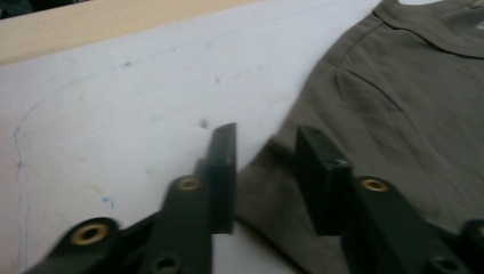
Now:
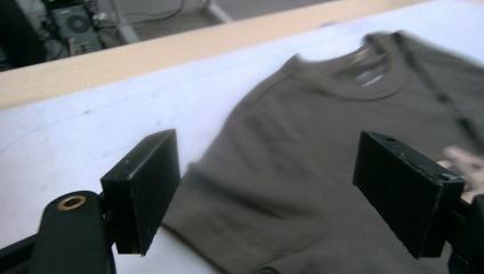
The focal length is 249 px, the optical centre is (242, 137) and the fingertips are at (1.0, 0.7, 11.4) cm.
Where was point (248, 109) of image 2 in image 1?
[334, 65]
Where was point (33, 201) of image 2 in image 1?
[73, 175]
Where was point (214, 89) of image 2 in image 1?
[285, 39]
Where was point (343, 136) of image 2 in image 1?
[466, 106]
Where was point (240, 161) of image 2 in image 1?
[329, 135]
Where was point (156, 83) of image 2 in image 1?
[210, 30]
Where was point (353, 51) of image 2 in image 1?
out of view
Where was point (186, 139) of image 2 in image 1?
[255, 103]
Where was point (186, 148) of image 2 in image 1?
[257, 116]
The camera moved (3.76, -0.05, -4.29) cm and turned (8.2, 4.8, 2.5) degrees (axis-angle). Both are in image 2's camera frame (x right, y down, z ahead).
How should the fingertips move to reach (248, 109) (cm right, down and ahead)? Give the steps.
In image 1: (334, 65)
Lens distortion: small
With the camera's turn undone = (334, 65) rotated by (-8.2, -4.8, -2.5) degrees = (306, 100)
Parallax in x = 306 - 248 = 58 px
Pixels from centre = 306 - 242 = 64 px
Depth = (focal length * move right - pixels from centre * move ahead) / parallax = (249 * 3.76 - 64 * (-4.29)) / 58 = (936.24 - (-274.56)) / 58 = 1210.8 / 58 = 20.9 cm
Right of the camera = (x - centre x) * depth / focal length = (248 - 242) * 20.9 / 249 = 0.5 cm
Down from the camera = (y - centre y) * depth / focal length = (109 - 137) * 20.9 / 249 = -2.4 cm
From the fingertips = (right, down, depth) - fingertips = (0.5, -2.4, 20.9) - (1.0, 0.7, 11.4) = (-0.5, -3.1, 9.5) cm
Would the fingertips close on that exact spot? no
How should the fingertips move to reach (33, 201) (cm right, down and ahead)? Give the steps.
In image 1: (73, 175)
Lens distortion: small
With the camera's turn undone = (73, 175) rotated by (-8.2, -4.8, -2.5) degrees = (36, 225)
Parallax in y = 225 - 201 = 24 px
Pixels from centre = 225 - 137 = 88 px
Depth = (focal length * move down - pixels from centre * move ahead) / parallax = (249 * (-0.05) - 88 * (-4.29)) / 24 = (-12.45 - (-377.52)) / 24 = 365.07 / 24 = 15.2 cm
Right of the camera = (x - centre x) * depth / focal length = (33 - 242) * 15.2 / 249 = -12.8 cm
Down from the camera = (y - centre y) * depth / focal length = (201 - 137) * 15.2 / 249 = 3.9 cm
From the fingertips = (right, down, depth) - fingertips = (-12.8, 3.9, 15.2) - (1.0, 0.7, 11.4) = (-13.8, 3.2, 3.8) cm
Would the fingertips close on that exact spot? no
